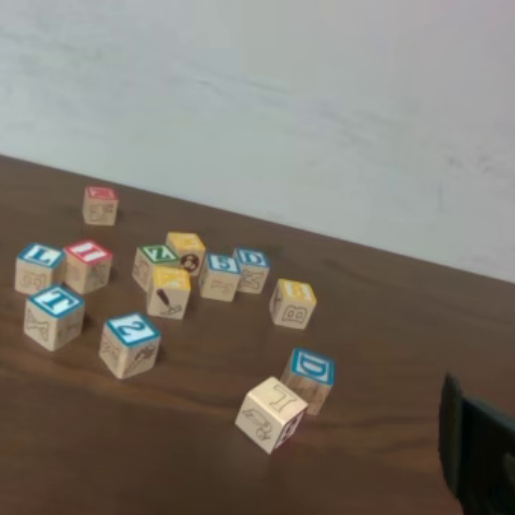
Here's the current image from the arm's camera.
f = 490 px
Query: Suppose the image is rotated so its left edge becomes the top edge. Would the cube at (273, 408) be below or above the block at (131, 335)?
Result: Below
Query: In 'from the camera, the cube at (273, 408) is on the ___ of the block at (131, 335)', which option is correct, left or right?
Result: Right
